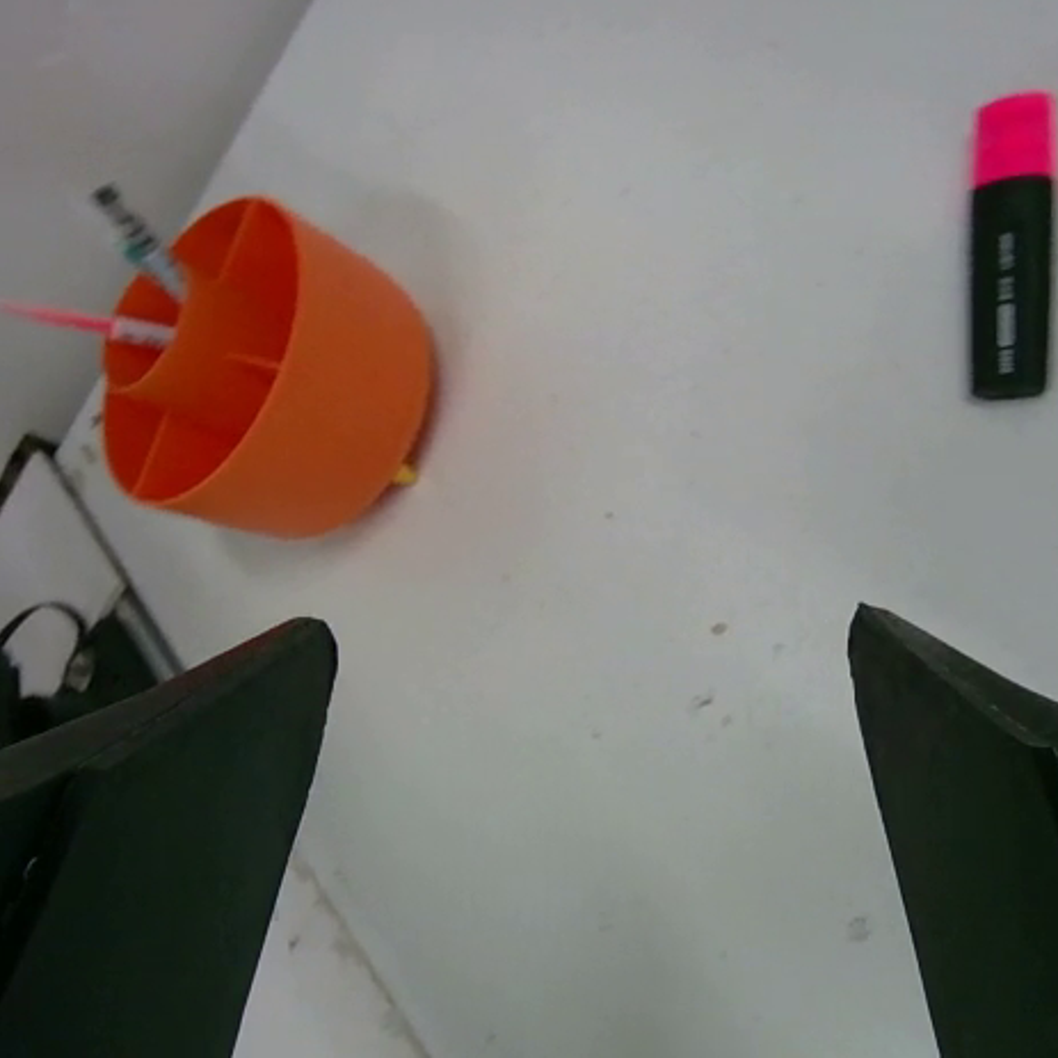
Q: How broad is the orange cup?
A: roughly 11 centimetres
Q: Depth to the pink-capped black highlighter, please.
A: roughly 30 centimetres
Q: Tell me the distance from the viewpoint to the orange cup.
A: roughly 36 centimetres
